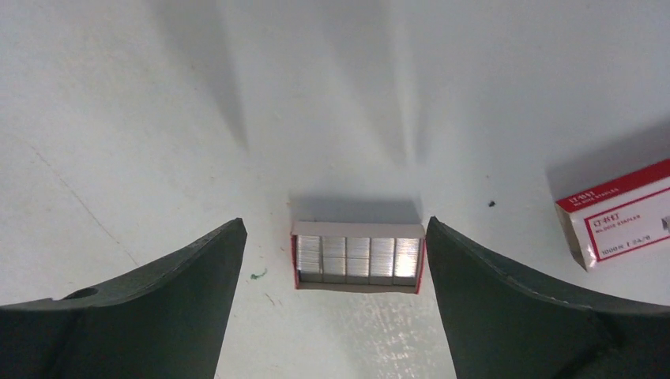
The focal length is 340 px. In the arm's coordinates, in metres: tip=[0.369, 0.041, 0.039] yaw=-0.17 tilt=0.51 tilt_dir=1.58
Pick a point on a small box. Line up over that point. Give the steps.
Small box: at (615, 216)
Going straight down, the gripper lands at: (340, 200)
Gap right in the image ≈ 0.126 m
Gap up in the image ≈ 0.002 m
Image right, in the arm's axes = (cos(yaw), sin(yaw)) = (cos(-0.17), sin(-0.17)) = (0.986, -0.169)
Image up, in the arm's axes = (-sin(yaw), cos(yaw)) = (0.169, 0.986)
Move = gap right × image right + gap up × image up = 0.126 × (0.986, -0.169) + 0.002 × (0.169, 0.986) = (0.125, -0.019) m
Target = tip + move = (0.369, 0.041) + (0.125, -0.019) = (0.494, 0.022) m
Distance to move = √(0.125² + (-0.019)²) = 0.126 m
Lined up before moving (within 0.02 m)? 0.126 ≥ 0.02, so no
